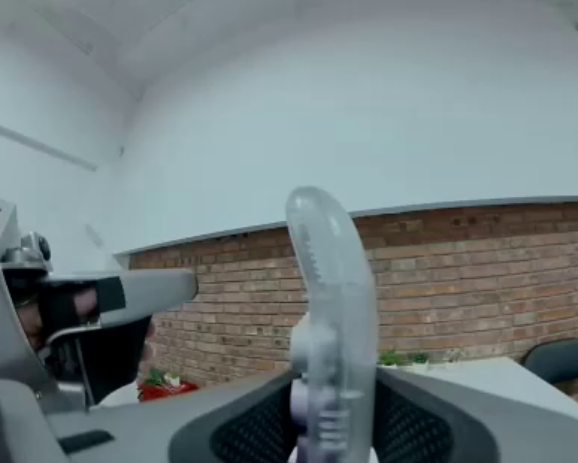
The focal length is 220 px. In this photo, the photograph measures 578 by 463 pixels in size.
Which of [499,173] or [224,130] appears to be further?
[224,130]

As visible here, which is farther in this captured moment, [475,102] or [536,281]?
[475,102]

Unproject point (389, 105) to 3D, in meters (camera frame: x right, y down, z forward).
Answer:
(0.432, -0.593, 0.912)

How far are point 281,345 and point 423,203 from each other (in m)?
0.91

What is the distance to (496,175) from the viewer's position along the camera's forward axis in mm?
659

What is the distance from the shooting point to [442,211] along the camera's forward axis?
84.5cm

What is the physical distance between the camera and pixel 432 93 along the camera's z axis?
2.752 feet

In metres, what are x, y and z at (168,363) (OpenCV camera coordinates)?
(-0.863, 0.866, 1.348)

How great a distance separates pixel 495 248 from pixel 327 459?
3.509 ft

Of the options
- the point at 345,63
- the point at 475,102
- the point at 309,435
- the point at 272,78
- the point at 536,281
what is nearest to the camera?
the point at 309,435

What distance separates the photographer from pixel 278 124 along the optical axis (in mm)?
1132

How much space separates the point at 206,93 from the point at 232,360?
1706 millimetres

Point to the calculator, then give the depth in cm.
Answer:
[332,387], 7.5 cm

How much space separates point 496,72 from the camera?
2.366 feet

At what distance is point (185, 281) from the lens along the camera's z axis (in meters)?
0.16

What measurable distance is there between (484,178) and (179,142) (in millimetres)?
1711

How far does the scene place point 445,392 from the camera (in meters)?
0.06

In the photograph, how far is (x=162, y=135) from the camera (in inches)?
62.63
